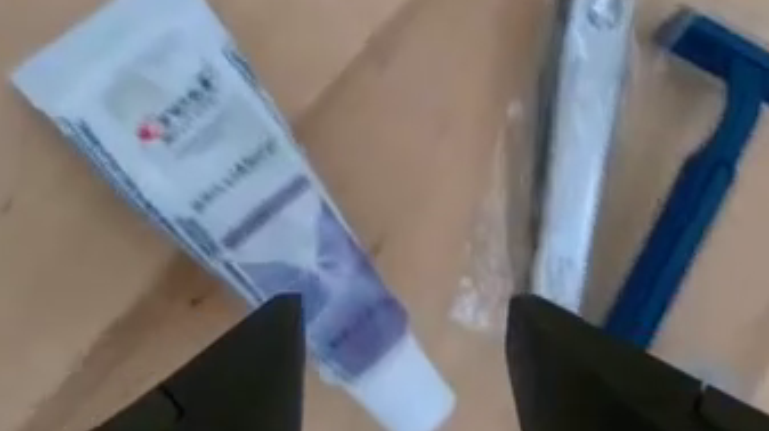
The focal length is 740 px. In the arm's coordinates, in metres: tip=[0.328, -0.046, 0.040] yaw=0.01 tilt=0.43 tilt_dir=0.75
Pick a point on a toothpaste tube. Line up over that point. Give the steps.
Toothpaste tube: pixel (224, 188)
Going straight down, the gripper lands at: (350, 300)
Offset right in the image ≈ -0.022 m
Offset up in the image ≈ 0.020 m
Image right, in the arm's axes = (cos(yaw), sin(yaw)) = (cos(0.01), sin(0.01)) = (1.000, 0.010)
Image up, in the arm's axes = (-sin(yaw), cos(yaw)) = (-0.010, 1.000)
Move = offset right × image right + offset up × image up = -0.022 × (1.000, 0.010) + 0.020 × (-0.010, 1.000) = (-0.022, 0.020) m
Goal = tip + move = (0.328, -0.046) + (-0.022, 0.020) = (0.306, -0.026) m
Distance to move = √((-0.022)² + 0.020²) = 0.030 m
Lined up before the move (within 0.02 m)? 0.030 ≥ 0.02, so no
